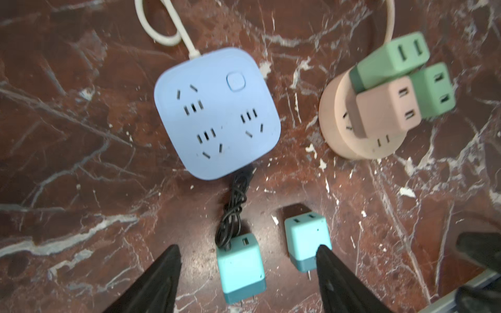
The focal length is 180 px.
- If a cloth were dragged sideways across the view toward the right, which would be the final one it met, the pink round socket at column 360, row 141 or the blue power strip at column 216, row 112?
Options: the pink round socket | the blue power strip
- the pink round socket
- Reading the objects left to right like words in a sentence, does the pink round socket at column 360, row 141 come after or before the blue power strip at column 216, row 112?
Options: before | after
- after
